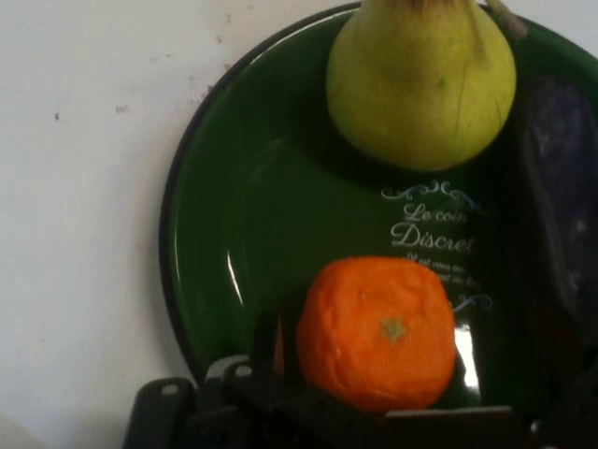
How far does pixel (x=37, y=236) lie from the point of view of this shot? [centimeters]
24.9

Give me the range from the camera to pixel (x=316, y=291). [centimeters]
20.9

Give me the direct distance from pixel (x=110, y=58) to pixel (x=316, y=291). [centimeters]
16.4

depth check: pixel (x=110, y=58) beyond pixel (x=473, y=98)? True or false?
True

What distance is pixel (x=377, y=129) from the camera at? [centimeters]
23.1

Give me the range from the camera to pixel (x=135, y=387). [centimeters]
23.0

